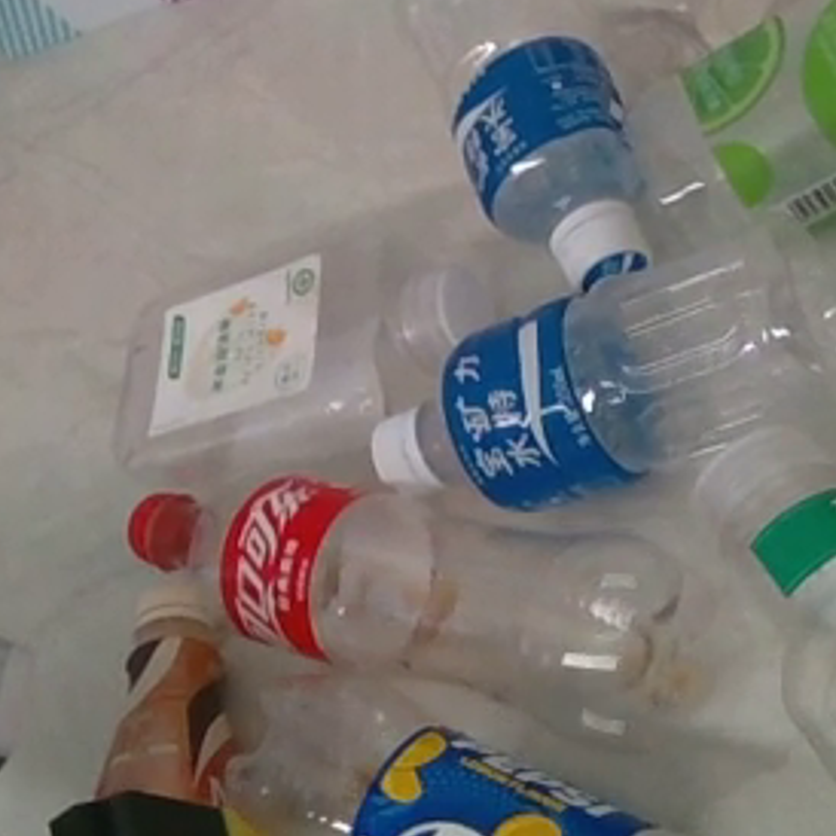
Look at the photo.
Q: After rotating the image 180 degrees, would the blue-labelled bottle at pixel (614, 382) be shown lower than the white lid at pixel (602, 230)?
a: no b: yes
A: a: no
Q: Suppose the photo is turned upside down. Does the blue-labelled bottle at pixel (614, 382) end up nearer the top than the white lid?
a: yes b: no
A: a: yes
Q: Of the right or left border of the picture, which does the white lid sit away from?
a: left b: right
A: a: left
